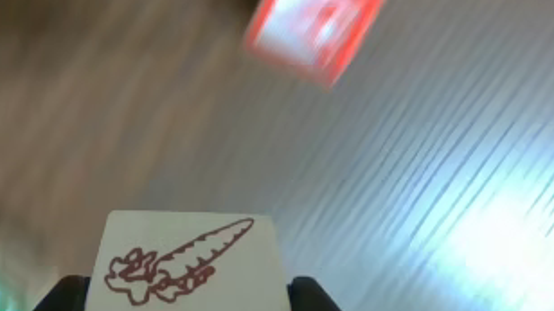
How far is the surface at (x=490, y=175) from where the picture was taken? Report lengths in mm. 213 mm
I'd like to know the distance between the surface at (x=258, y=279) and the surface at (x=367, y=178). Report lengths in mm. 125 mm
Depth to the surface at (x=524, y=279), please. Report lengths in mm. 223 mm
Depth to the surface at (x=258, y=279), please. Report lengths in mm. 91 mm
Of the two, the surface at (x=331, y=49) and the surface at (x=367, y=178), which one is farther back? the surface at (x=367, y=178)
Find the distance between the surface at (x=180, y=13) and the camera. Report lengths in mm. 194 mm
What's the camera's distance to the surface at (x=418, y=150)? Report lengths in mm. 210 mm
